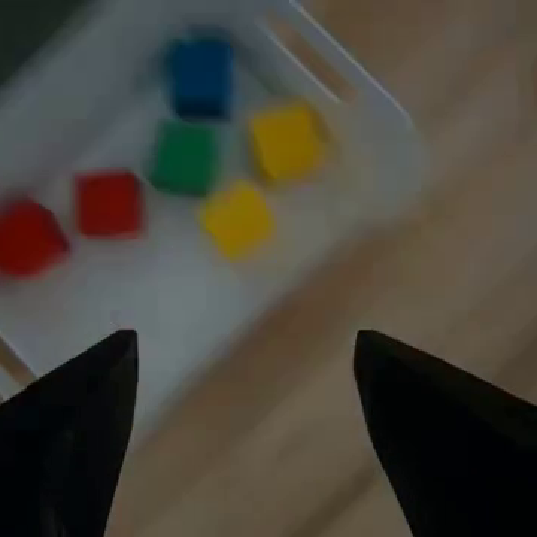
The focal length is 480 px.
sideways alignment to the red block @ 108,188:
left by 60 mm
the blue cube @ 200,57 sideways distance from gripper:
left by 15 mm
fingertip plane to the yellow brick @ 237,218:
130 mm
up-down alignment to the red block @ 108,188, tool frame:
up by 14 mm
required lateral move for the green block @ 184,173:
left
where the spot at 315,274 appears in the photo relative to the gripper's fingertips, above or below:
above
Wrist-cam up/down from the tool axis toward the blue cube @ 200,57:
up
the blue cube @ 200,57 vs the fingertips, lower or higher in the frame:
higher
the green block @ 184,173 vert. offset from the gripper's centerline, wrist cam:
up by 21 mm
